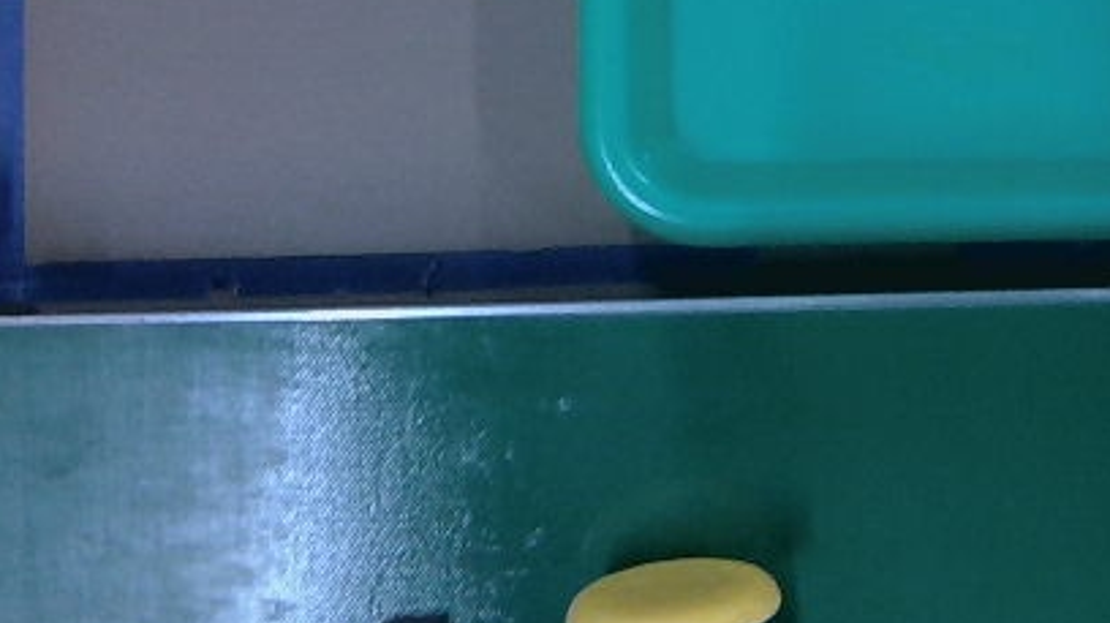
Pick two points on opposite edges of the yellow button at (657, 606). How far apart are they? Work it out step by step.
Real size ~ 3.8 cm
Edge pixels: (572, 606), (779, 606)
Size in pixels = 779 - 572 = 207 px
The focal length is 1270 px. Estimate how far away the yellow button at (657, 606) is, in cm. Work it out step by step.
Depth = focal length * real size / size in pixels = 1270 * 3.8 / 207 = 23.3 cm
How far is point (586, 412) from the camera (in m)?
0.25
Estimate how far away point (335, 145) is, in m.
0.32
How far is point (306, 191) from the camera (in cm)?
31.5
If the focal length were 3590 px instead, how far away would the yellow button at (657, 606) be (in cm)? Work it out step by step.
Depth = focal length * real size / size in pixels = 3590 * 3.8 / 207 = 65.9 cm
